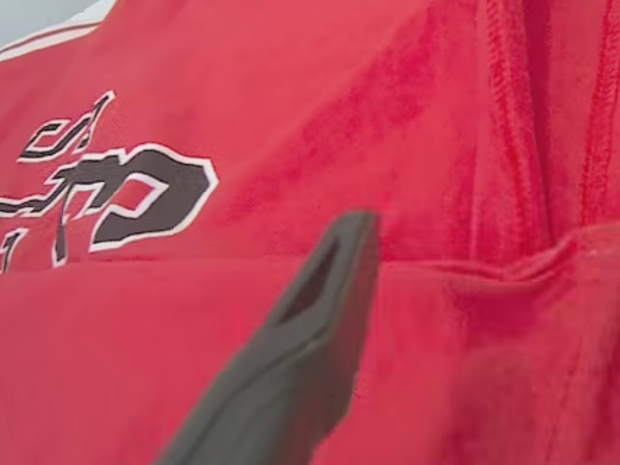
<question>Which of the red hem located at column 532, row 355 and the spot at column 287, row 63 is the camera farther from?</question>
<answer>the spot at column 287, row 63</answer>
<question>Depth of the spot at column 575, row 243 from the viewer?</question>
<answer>around 0.139 metres</answer>
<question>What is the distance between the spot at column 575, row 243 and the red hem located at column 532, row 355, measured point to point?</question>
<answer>around 0.027 metres</answer>
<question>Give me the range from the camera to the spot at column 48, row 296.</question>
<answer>around 0.250 metres</answer>
